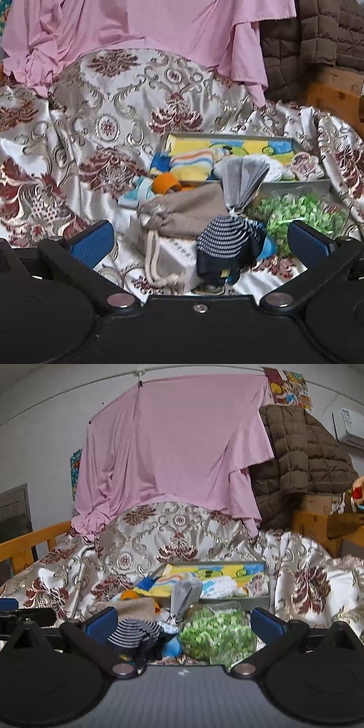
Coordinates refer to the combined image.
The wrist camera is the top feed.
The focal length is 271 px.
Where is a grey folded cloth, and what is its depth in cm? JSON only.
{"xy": [242, 177], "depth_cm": 43.9}
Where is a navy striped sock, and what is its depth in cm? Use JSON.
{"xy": [229, 242], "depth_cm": 29.7}
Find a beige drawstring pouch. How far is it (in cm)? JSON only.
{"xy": [186, 210], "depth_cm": 34.0}
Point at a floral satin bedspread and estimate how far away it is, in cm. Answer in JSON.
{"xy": [53, 161], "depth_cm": 38.3}
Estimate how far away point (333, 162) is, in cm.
56.4
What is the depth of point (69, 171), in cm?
37.8
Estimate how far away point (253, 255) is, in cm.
31.8
